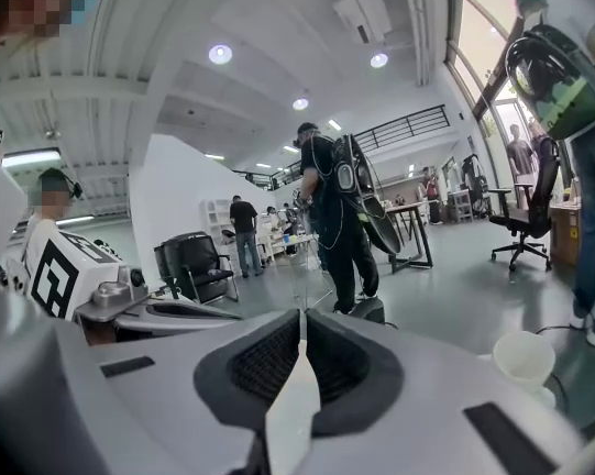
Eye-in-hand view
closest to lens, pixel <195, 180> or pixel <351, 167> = Pixel <351, 167>.
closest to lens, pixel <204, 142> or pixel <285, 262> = Pixel <285, 262>.
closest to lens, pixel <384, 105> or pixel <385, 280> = Pixel <385, 280>.
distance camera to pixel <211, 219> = 3.55m.
